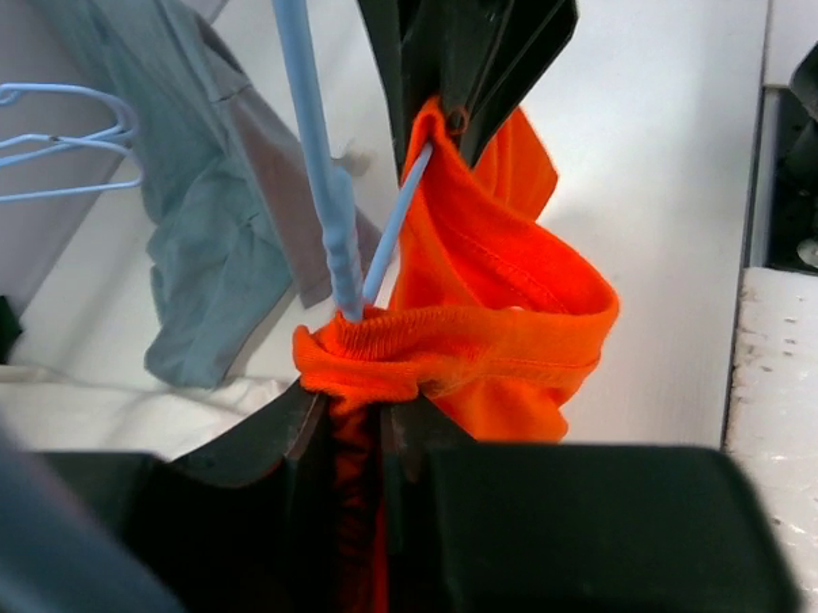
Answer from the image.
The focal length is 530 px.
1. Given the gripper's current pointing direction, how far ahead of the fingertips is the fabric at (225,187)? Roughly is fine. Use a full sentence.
The approach depth from the fingertips to the fabric at (225,187) is about 14 in.
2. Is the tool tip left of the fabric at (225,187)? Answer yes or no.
No
